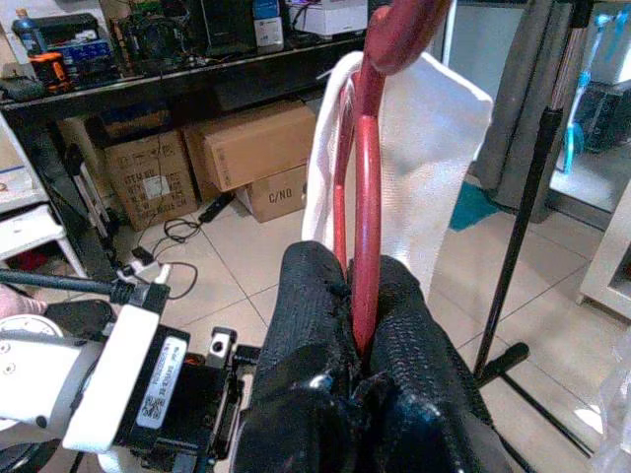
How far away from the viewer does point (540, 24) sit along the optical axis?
122.1cm

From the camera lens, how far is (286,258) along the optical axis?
0.095 meters

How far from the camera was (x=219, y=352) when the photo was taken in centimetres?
23.4

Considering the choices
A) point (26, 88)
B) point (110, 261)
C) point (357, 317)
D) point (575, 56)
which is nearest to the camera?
point (357, 317)

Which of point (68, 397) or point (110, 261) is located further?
point (110, 261)

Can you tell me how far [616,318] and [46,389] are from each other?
55.96 inches

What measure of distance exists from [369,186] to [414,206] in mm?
89

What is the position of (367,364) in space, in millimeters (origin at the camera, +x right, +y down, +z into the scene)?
(8, 21, 64)

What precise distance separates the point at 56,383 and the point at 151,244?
1.592 m

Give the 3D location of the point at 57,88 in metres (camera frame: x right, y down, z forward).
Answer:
(-0.799, -0.442, 1.234)

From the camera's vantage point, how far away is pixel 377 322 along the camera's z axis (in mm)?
67

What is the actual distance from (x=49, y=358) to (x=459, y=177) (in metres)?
0.207

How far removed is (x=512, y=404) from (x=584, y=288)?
1.415 feet

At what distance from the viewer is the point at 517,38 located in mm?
1293

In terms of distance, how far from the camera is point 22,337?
0.201 m

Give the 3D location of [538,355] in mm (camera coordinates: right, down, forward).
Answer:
(618, 344, 1105)

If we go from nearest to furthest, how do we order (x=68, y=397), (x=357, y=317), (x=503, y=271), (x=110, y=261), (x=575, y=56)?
(x=357, y=317) < (x=68, y=397) < (x=575, y=56) < (x=503, y=271) < (x=110, y=261)

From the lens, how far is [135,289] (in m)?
0.173

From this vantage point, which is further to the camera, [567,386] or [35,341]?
[567,386]

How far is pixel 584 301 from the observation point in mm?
1229

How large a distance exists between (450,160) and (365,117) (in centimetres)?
8.6

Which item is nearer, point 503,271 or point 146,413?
point 146,413

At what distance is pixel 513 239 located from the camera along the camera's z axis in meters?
0.813
